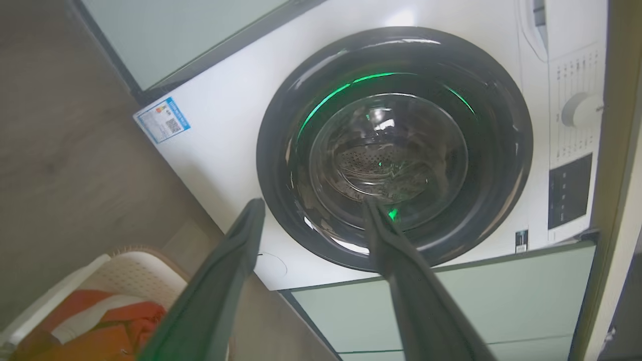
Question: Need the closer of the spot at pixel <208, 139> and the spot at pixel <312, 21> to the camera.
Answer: The spot at pixel <312, 21>.

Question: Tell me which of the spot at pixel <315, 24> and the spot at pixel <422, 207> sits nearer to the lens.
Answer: The spot at pixel <315, 24>.

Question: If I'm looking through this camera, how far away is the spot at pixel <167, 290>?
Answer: 0.406m.

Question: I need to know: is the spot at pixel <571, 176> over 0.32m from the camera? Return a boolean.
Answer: True

